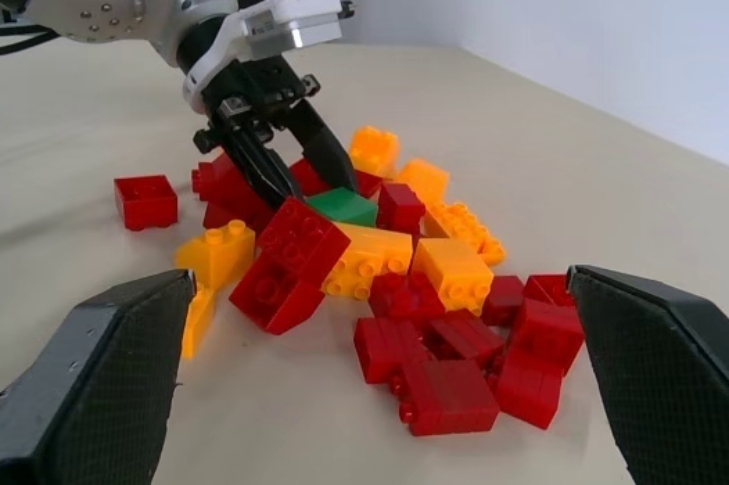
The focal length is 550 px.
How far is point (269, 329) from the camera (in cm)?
26.4
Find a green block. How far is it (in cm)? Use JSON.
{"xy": [340, 205], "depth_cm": 33.0}
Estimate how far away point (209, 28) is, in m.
0.319
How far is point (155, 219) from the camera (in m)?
0.325
